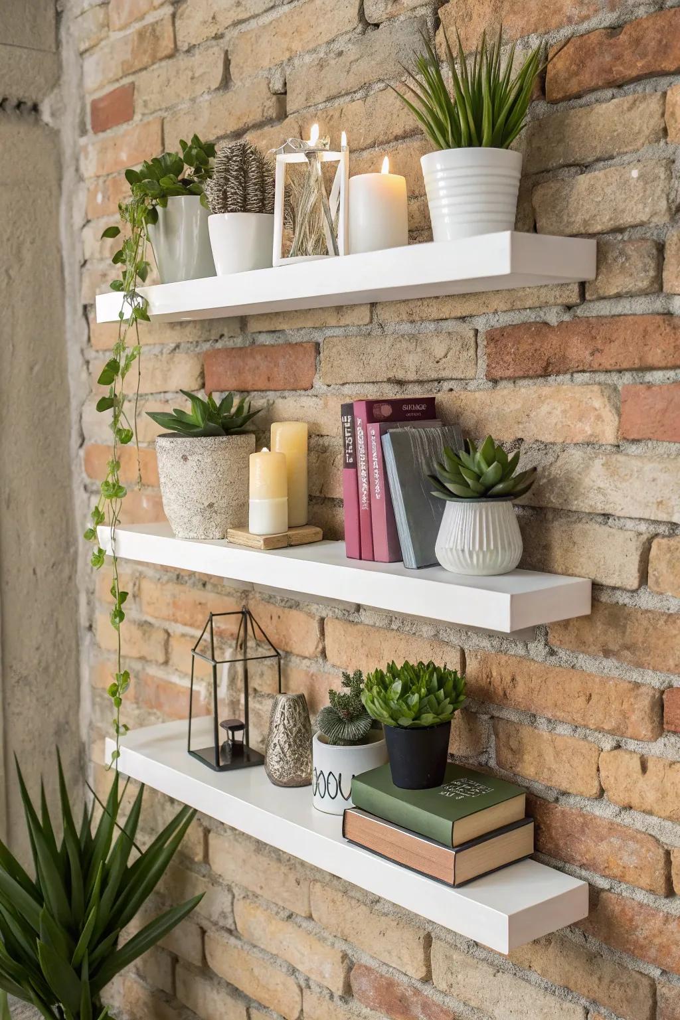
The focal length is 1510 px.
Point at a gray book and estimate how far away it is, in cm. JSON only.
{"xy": [417, 487], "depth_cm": 161.2}
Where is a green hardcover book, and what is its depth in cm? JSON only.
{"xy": [441, 803], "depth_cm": 155.7}
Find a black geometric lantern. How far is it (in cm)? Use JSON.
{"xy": [232, 728], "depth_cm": 194.5}
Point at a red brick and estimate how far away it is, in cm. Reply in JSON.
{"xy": [566, 694], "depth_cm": 158.8}
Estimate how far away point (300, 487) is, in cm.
183.9
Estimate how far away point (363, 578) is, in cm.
158.9
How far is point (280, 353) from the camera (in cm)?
192.9
